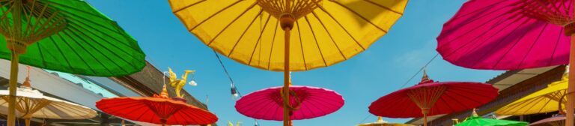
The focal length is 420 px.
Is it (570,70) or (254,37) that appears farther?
(254,37)

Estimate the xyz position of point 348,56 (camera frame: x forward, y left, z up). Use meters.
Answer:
(3.10, -0.45, 0.05)

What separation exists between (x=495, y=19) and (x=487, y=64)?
0.46 metres

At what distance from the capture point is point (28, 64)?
274 cm

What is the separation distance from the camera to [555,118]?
938 cm

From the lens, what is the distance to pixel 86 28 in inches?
95.7

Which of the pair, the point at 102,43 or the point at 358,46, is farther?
the point at 358,46

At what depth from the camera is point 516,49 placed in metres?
2.83

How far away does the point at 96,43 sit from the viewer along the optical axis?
2.58 m

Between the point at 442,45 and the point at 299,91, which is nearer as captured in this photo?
the point at 442,45

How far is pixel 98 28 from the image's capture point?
7.74 ft

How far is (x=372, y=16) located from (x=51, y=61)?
6.93 ft

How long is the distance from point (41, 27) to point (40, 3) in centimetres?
13

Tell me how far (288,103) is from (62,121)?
14.6 metres

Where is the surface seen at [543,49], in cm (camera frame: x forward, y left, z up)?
(283, -171, 9)

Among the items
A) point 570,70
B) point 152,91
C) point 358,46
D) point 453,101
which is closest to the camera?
point 570,70

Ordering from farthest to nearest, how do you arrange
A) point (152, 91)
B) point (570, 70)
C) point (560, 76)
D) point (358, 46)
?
1. point (152, 91)
2. point (560, 76)
3. point (358, 46)
4. point (570, 70)

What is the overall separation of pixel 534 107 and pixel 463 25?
529 centimetres

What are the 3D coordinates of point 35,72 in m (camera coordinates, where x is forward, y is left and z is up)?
(11.27, 6.71, -0.25)

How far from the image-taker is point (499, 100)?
20531 mm

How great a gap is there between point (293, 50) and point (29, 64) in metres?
1.79

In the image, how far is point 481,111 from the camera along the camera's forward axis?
2181 cm

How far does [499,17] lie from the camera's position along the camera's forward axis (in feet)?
8.34
